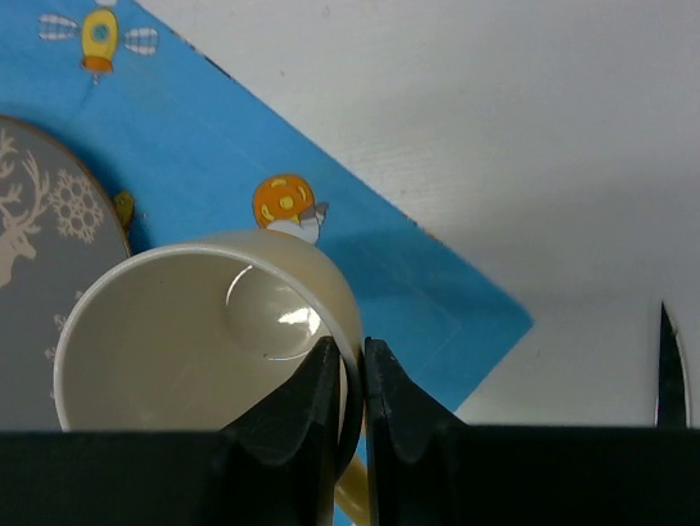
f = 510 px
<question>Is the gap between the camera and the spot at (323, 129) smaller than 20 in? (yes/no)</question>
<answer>yes</answer>
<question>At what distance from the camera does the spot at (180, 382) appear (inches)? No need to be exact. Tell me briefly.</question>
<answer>The z-distance from the camera to the spot at (180, 382) is 6 in.</answer>
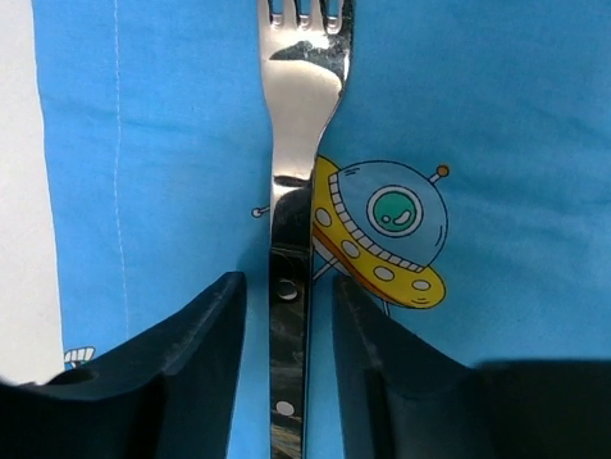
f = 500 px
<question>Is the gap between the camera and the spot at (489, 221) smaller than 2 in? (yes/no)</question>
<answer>no</answer>
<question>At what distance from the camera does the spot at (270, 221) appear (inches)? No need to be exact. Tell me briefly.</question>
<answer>The z-distance from the camera to the spot at (270, 221) is 6 in.</answer>
